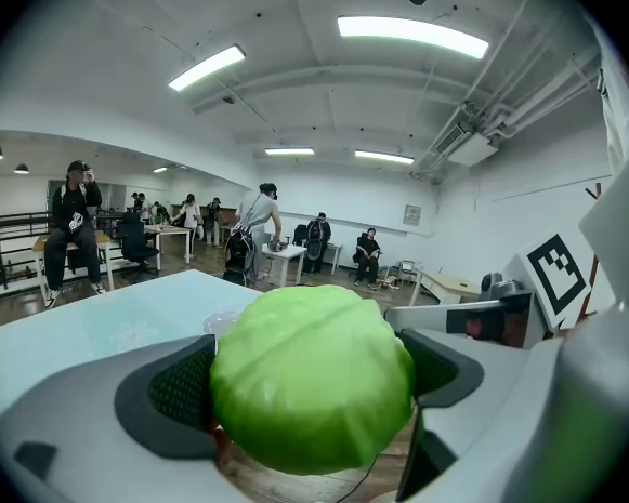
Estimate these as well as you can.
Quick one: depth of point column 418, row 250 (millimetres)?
4483 millimetres.
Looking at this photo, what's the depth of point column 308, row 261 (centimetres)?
391.8 centimetres.
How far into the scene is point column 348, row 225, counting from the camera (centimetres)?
486.8 centimetres.
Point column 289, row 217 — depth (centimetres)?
513.7 centimetres.
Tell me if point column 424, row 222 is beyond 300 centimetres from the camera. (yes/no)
Yes.
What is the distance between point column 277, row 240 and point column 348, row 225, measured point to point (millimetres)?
3269 millimetres.
